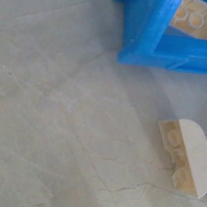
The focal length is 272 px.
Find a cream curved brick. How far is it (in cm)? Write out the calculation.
Location: (186, 158)
Opposite edges: (179, 119), (199, 198)
Apparent size = sqrt((199 - 179)**2 + (198 - 119)**2) = 81 px
True size ~ 6.4 cm
Distance = focal length * true size / apparent size = 272 * 6.4 / 81 = 21.5 cm
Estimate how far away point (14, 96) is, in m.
0.213
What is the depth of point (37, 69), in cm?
21.7
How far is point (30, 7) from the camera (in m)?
0.217
